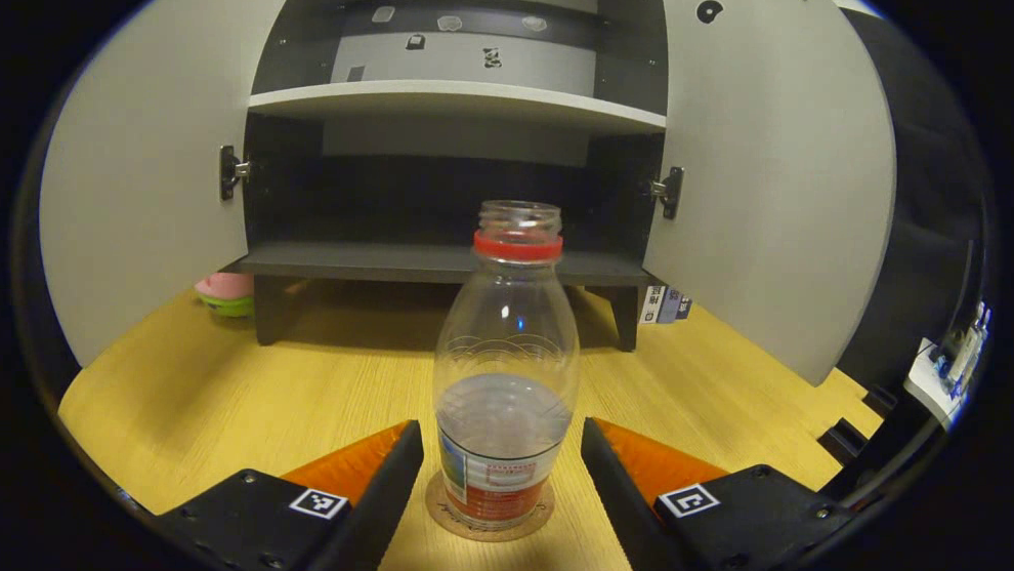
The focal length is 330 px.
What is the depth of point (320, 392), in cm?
27.3
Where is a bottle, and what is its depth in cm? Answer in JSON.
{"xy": [509, 344], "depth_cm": 10.4}
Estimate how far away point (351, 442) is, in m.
0.224
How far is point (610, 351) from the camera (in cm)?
39.3
